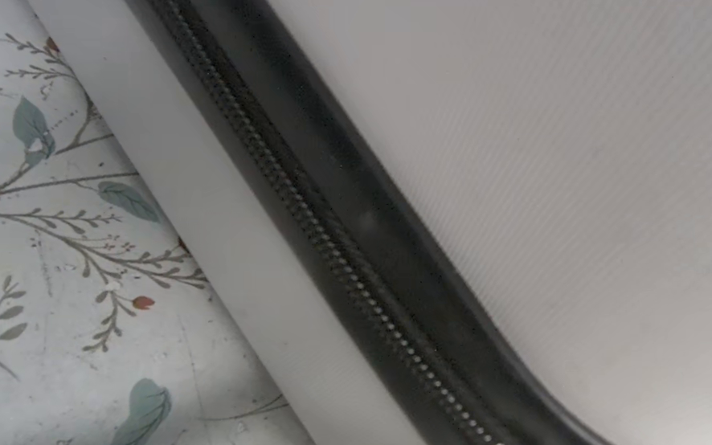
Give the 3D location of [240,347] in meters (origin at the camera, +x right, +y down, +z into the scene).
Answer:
(-0.040, 0.043, 0.203)

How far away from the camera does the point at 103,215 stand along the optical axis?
0.21 m

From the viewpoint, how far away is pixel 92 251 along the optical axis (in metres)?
0.20

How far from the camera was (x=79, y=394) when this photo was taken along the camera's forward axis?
0.18 m

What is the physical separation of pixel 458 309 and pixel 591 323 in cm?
2.2

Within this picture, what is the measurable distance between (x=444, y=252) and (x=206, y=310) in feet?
0.45

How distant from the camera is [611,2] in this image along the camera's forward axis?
2.39 inches

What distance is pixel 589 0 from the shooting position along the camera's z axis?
0.205 feet

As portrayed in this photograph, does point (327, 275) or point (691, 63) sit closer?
point (691, 63)

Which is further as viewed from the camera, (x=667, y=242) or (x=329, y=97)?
(x=329, y=97)

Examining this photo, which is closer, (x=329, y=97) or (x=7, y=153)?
(x=329, y=97)

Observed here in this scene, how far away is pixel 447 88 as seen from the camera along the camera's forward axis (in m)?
0.08

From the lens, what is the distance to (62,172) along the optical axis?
0.22 metres

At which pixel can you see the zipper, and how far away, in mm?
[293,194], 109 mm

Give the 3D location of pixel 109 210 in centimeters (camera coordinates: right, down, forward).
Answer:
(-8.7, -0.3, 21.5)

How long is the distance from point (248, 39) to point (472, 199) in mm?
53

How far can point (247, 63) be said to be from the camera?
110mm
